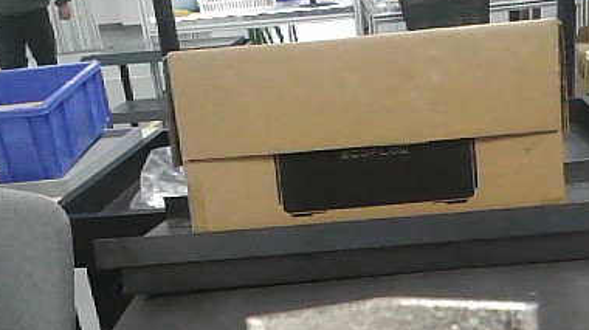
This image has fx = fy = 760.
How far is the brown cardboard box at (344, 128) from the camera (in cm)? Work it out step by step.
True size ≈ 44.6 cm
Edge pixels: (182, 142), (565, 110)
Apparent size = √((565 − 182)² + (142 − 110)²) = 384 px
Distance from the camera = focal length × true size ÷ apparent size = 760 × 44.6 ÷ 384 = 88.3 cm
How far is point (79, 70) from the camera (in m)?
1.68
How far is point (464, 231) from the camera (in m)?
0.91
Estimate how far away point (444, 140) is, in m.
0.90
